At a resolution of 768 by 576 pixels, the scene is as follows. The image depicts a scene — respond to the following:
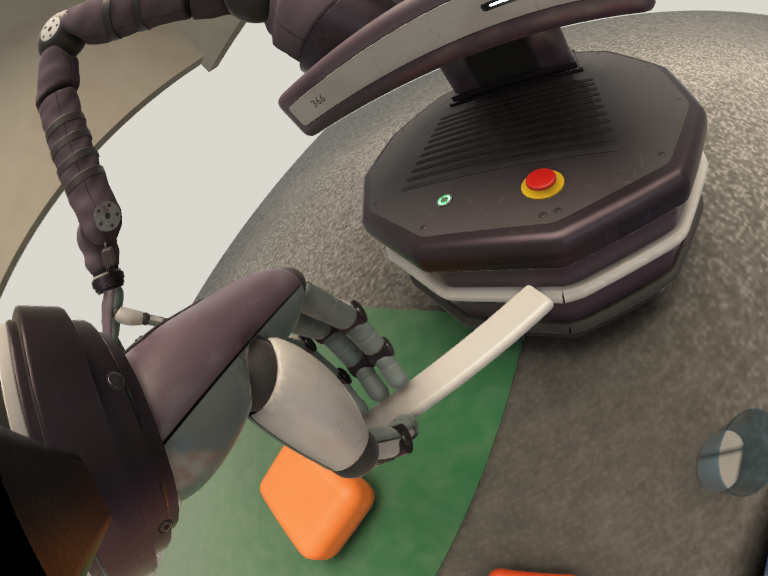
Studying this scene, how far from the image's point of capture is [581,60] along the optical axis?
36.4 cm

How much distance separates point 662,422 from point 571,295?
236 mm

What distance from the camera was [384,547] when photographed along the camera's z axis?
0.354 m

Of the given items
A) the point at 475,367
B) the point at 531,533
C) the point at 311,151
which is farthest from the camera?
the point at 311,151

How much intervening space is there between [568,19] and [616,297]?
1.008 feet

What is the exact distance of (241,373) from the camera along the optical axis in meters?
0.068

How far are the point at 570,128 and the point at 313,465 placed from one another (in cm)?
62.3

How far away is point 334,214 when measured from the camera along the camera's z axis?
122.1cm

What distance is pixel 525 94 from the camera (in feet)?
1.295

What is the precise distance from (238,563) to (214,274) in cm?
202.4

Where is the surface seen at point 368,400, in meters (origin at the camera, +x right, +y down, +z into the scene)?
(-0.030, 0.219, 0.560)

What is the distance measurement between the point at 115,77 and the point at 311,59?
1310mm

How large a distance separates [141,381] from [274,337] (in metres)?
0.047

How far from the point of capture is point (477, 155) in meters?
0.365

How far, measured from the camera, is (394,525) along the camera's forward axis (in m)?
0.373

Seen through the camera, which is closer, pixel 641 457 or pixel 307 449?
pixel 307 449

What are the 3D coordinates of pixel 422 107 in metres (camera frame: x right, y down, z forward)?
(0.216, -1.012, 1.477)

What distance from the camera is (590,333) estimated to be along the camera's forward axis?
382 millimetres

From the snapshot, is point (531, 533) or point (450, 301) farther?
point (450, 301)

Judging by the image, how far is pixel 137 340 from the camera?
6.2 centimetres

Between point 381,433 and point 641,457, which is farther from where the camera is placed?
point 641,457

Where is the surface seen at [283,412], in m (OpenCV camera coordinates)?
(-0.028, 0.035, 0.076)

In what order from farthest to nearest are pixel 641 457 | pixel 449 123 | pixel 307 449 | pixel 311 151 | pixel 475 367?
1. pixel 311 151
2. pixel 449 123
3. pixel 641 457
4. pixel 475 367
5. pixel 307 449
